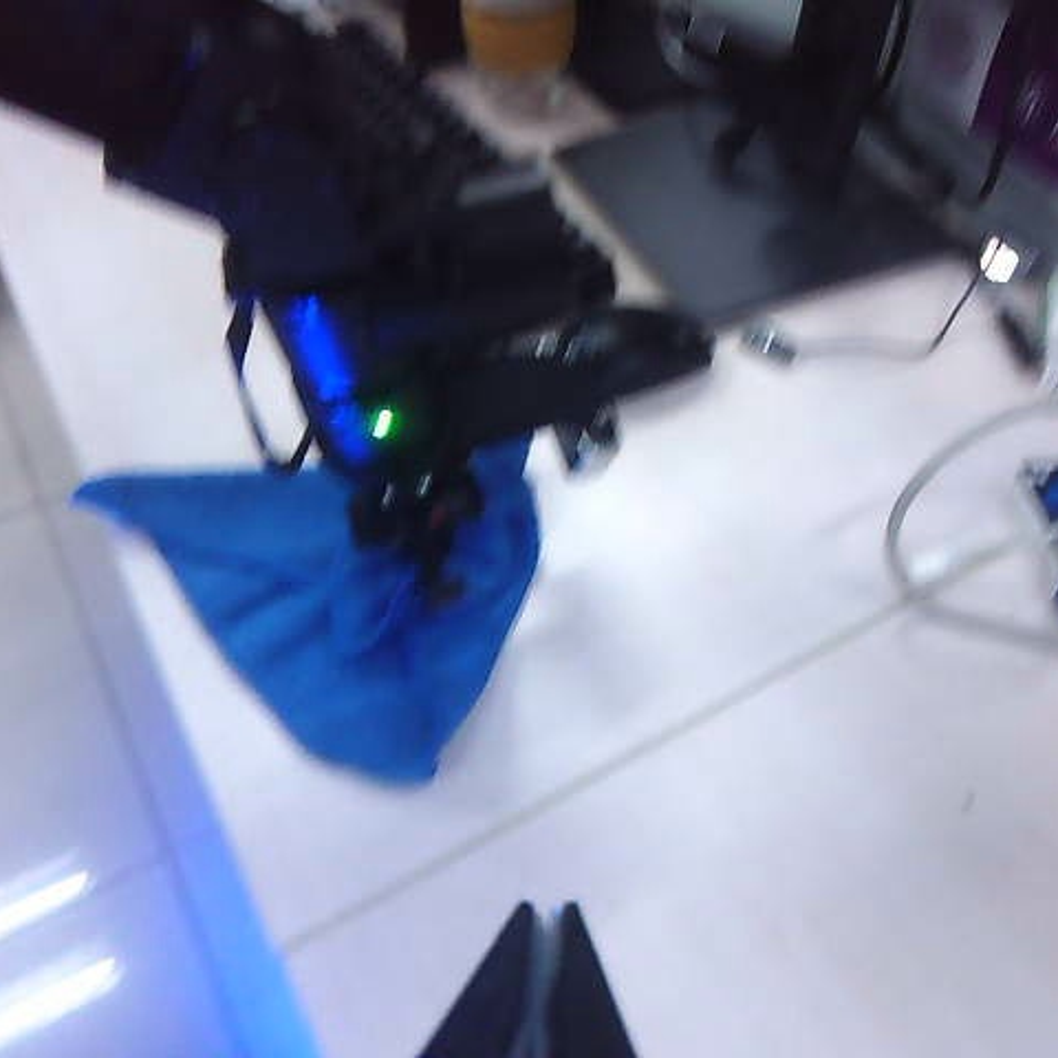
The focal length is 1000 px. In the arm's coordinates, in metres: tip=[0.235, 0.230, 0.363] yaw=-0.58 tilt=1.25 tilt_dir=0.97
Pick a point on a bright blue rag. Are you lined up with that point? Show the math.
Bright blue rag: at (369, 671)
Spot straight below the gripper: below the image
Gap right in the image ≈ -0.103 m
Gap up in the image ≈ 0.216 m
Image right, in the arm's axes = (cos(yaw), sin(yaw)) = (cos(-0.58), sin(-0.58)) = (0.836, -0.548)
Image up, in the arm's axes = (-sin(yaw), cos(yaw)) = (0.548, 0.836)
Move = gap right × image right + gap up × image up = -0.103 × (0.836, -0.548) + 0.216 × (0.548, 0.836) = (0.032, 0.237) m
New position = tip + move = (0.235, 0.230) + (0.032, 0.237) = (0.267, 0.467) m
Length of the move = √(0.032² + 0.237²) = 0.239 m
Lined up (within 0.02 m)? 0.239 ≥ 0.02, so no
